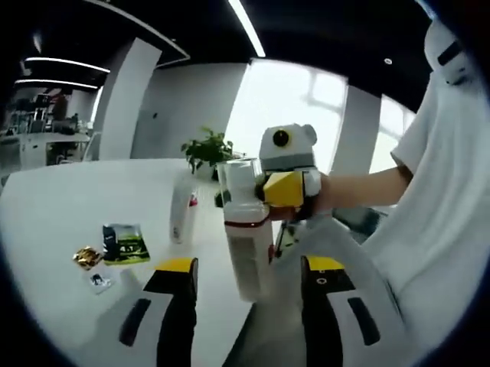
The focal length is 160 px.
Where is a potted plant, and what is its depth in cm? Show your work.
Pixel: (211, 151)
Edge pixels: (191, 168), (223, 140)
Apparent span = √((223 - 191)² + (168 - 140)²) = 43 px
Actual span ≈ 29.5 cm
Depth = focal length × actual span / apparent span = 160 × 29.5 / 43 = 109.8 cm
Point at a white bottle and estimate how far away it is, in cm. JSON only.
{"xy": [247, 223], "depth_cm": 9.8}
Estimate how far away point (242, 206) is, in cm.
9.7
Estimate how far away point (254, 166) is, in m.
0.102
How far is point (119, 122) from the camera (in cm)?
195.8
